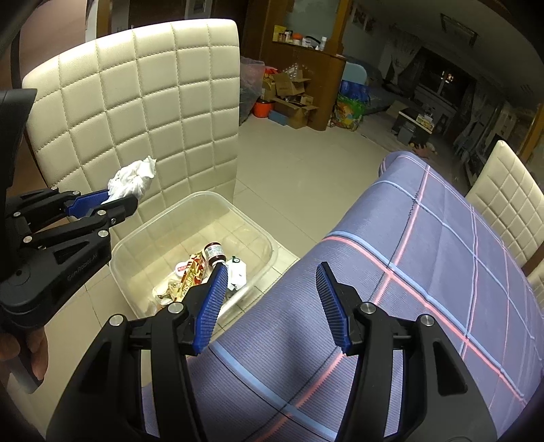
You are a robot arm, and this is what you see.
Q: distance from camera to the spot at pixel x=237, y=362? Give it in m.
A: 0.124m
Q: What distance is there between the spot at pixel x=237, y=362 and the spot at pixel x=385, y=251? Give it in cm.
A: 18.7cm
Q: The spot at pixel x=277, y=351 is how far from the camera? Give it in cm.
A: 13.3cm
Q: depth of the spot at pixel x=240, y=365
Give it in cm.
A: 12.3cm
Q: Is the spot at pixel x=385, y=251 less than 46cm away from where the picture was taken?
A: yes
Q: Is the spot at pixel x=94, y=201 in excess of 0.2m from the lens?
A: no
